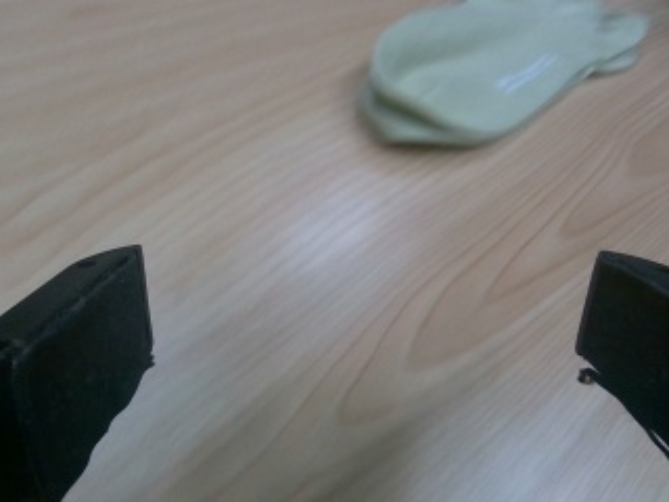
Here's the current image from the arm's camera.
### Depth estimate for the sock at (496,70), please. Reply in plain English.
From where the picture was taken, the sock at (496,70) is about 0.230 m away.

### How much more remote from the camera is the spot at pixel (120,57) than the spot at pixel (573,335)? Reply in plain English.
The spot at pixel (120,57) is farther from the camera than the spot at pixel (573,335) by 0.048 m.

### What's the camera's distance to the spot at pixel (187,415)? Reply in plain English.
From the viewpoint of this photo, the spot at pixel (187,415) is 0.123 m away.

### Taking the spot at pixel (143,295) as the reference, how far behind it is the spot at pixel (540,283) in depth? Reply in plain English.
The depth offset of the spot at pixel (540,283) relative to the spot at pixel (143,295) is 0.079 m.

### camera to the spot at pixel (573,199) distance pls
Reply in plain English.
The camera is separated from the spot at pixel (573,199) by 0.194 m.

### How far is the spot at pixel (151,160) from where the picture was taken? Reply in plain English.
As far as I can tell, the spot at pixel (151,160) is 0.172 m from the camera.

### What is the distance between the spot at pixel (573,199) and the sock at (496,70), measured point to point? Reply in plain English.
A string stretched from the spot at pixel (573,199) to the sock at (496,70) would measure 0.081 m.

